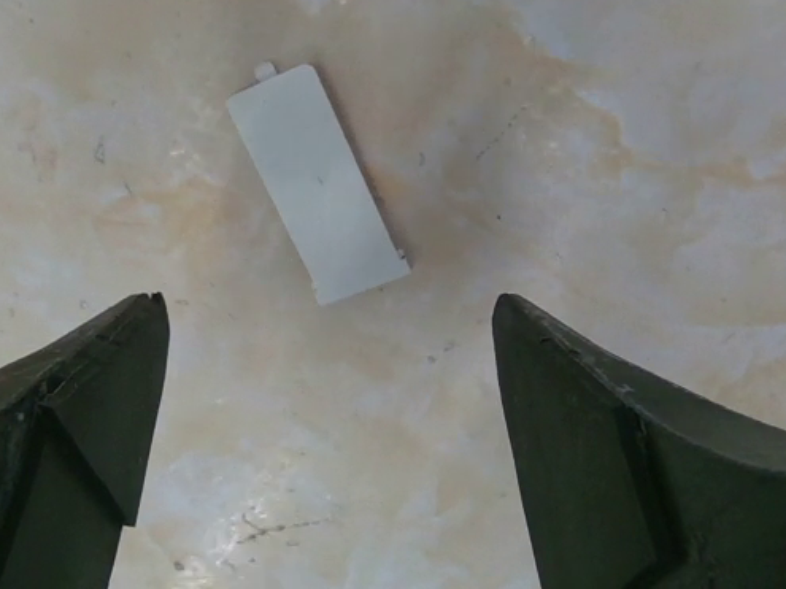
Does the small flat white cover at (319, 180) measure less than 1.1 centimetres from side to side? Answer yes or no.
no
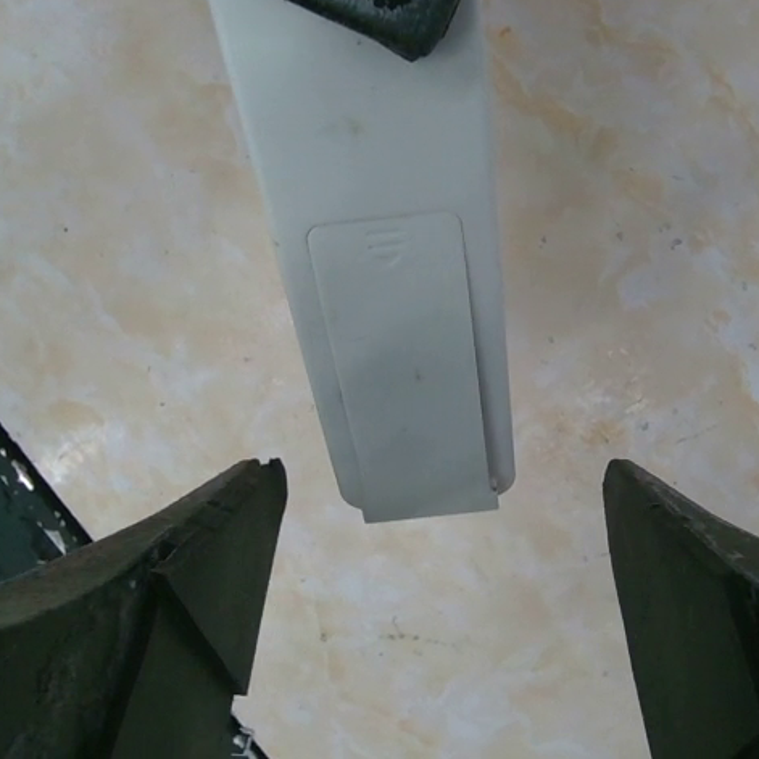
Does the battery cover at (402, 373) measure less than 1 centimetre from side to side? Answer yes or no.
no
